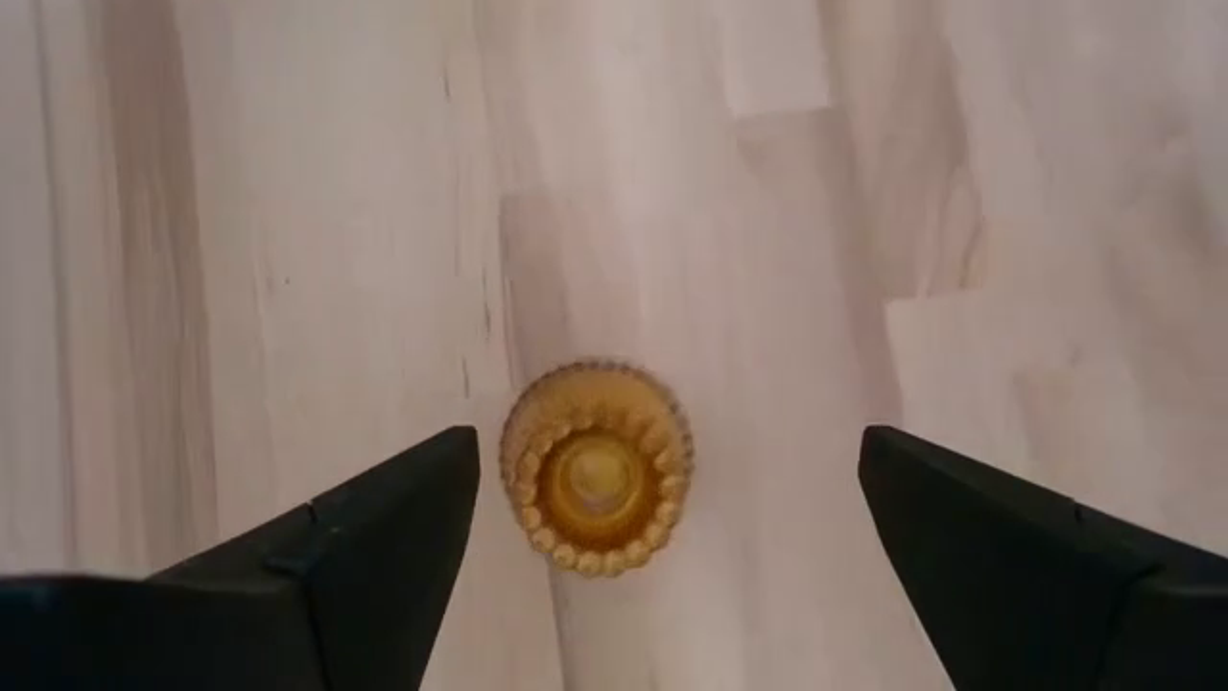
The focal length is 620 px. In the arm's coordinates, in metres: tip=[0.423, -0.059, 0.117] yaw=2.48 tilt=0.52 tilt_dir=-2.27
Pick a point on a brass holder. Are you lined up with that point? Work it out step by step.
Brass holder: at (595, 450)
Spot straight below the gripper: (661, 460)
Error right in the image ~ -0.015 m
Error up in the image ~ 0.003 m
Image right, in the arm's axes = (cos(yaw), sin(yaw)) = (cos(2.48), sin(2.48)) = (-0.789, 0.614)
Image up, in the arm's axes = (-sin(yaw), cos(yaw)) = (-0.614, -0.789)
Move = error right * image right + error up * image up = -0.015 * (-0.789, 0.614) + 0.003 * (-0.614, -0.789) = (0.010, -0.012) m
Goal = tip + move = (0.423, -0.059) + (0.010, -0.012) = (0.433, -0.071) m
Distance to move = sqrt(0.010**2 + (-0.012)**2) = 0.016 m
Lined up (within 0.02 m)? 0.016 < 0.02, so yes
